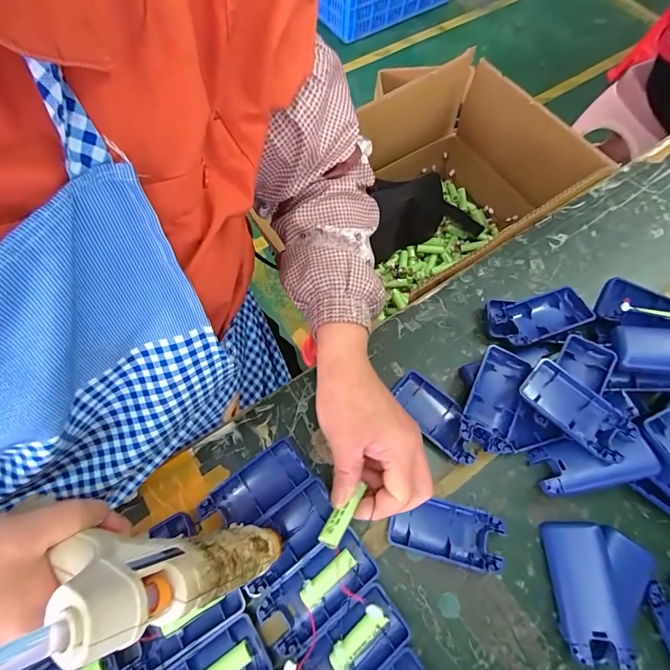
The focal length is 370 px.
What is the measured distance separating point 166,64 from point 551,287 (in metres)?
0.411

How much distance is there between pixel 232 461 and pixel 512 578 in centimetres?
25.4

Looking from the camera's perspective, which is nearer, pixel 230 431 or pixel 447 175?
pixel 230 431

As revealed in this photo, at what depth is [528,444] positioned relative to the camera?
1.126ft

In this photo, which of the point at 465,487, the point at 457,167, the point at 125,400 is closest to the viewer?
the point at 125,400

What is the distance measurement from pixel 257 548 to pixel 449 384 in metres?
0.227

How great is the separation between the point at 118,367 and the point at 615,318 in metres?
0.431

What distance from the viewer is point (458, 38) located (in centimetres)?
183.1

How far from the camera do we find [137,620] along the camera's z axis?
17.6cm

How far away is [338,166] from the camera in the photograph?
30.5 centimetres

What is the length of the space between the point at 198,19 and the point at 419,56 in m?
2.185

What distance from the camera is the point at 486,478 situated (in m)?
0.336

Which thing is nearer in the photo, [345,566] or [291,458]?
[345,566]

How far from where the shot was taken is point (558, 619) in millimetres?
293

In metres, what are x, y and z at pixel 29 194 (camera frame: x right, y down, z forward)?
(-0.124, -0.057, 0.153)

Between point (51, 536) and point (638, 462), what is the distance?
0.422 metres

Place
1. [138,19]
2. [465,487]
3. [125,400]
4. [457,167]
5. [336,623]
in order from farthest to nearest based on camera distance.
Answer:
[457,167]
[465,487]
[336,623]
[125,400]
[138,19]

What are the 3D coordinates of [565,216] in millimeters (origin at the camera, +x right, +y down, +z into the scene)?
(284, -146, 462)

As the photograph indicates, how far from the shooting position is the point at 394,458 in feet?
0.811

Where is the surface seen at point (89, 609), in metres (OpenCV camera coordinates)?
(-0.107, 0.120, 0.164)

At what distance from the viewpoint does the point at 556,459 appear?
324 millimetres

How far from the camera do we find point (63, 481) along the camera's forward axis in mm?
262
